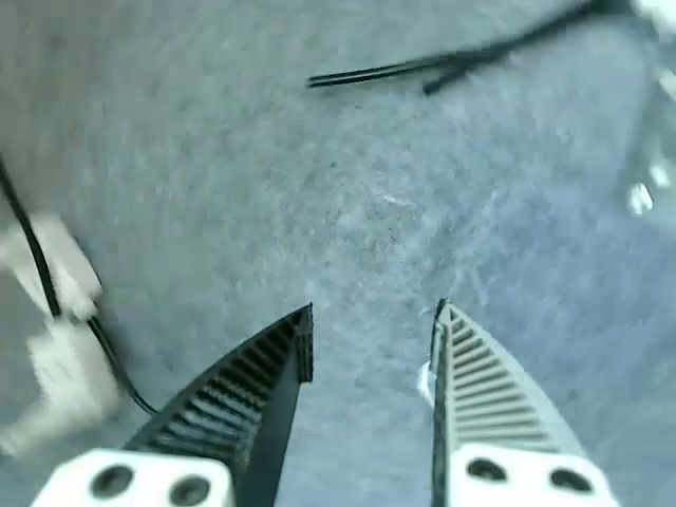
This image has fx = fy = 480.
Q: What is the distance between the camera and the surface at [53, 409]?
1. 10.6 centimetres
2. 37.1 centimetres
3. 24.4 centimetres
4. 16.1 centimetres
A: 3.
Q: what depth is the surface at [166, 392] at
1. 26.2 centimetres
2. 6.2 centimetres
3. 12.7 centimetres
A: 1.
Q: what is the distance from camera to the surface at [305, 240] minus the distance to the surface at [123, 470]
1. 52.9 centimetres
2. 28.9 centimetres
3. 15.8 centimetres
A: 3.
Q: Is it the case that the surface at [339, 479] lies farther from the camera than the surface at [672, 374]?
1. Yes
2. No
A: 1.
Q: Say how far the surface at [123, 470] is from the surface at [53, 409].
1. 2.0 centimetres
2. 4.4 centimetres
3. 9.6 centimetres
4. 20.9 centimetres
A: 4.
Q: Depth of the surface at [213, 261] from the viewer?
1. 53.3 centimetres
2. 24.5 centimetres
3. 11.3 centimetres
4. 115.9 centimetres
A: 2.
